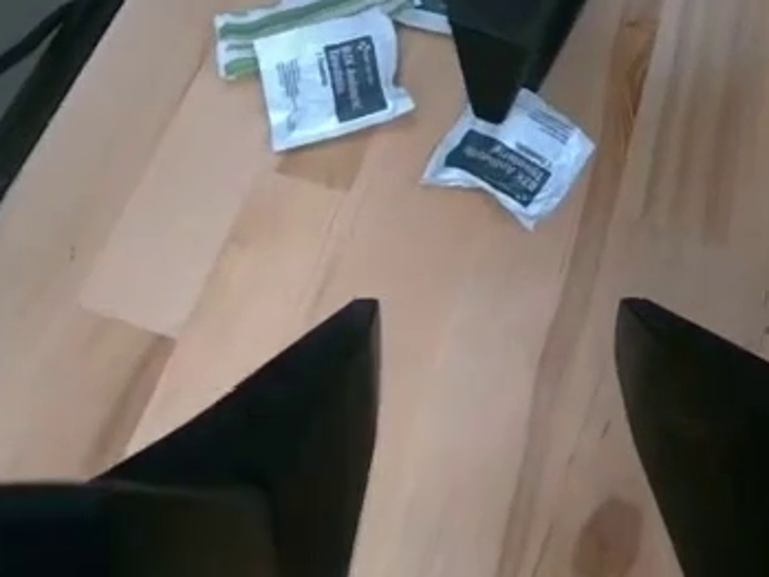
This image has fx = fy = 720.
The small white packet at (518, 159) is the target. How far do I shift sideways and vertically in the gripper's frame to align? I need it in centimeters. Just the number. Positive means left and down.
[-1.8, 2.2]
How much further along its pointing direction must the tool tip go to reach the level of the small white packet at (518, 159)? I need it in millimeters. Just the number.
156
